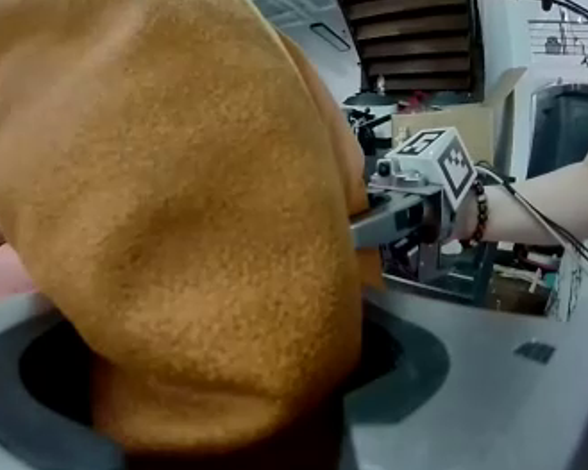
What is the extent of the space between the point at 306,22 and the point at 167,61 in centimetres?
432.3

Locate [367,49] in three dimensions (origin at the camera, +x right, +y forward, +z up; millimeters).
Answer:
(1011, 2771, 2098)

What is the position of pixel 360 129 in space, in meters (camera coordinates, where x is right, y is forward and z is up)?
(0.481, 1.800, 0.692)

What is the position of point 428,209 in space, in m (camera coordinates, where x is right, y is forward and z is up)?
(0.141, 0.290, 0.020)

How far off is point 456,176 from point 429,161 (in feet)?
0.118

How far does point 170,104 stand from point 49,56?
45mm

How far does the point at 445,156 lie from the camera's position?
0.918 feet

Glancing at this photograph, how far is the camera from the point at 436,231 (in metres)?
0.295

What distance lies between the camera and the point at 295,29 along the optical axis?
344.4 cm

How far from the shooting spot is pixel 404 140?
147.9 cm

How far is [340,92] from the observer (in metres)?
4.245

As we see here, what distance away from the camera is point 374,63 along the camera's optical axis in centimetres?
298.0

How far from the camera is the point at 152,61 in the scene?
0.179ft

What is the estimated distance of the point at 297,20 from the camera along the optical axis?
3.140 metres

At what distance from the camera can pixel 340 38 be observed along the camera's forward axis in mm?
3657
